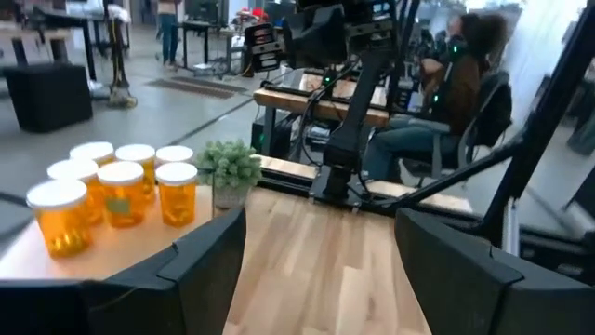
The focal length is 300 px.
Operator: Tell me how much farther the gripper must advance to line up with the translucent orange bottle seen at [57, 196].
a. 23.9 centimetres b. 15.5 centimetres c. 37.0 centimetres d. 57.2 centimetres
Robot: b
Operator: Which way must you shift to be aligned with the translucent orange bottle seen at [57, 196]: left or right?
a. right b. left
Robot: b
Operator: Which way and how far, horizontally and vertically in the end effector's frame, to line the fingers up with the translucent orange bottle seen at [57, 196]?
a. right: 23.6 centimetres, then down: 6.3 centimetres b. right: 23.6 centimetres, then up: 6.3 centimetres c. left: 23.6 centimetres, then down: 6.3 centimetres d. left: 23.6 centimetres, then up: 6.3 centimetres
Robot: c
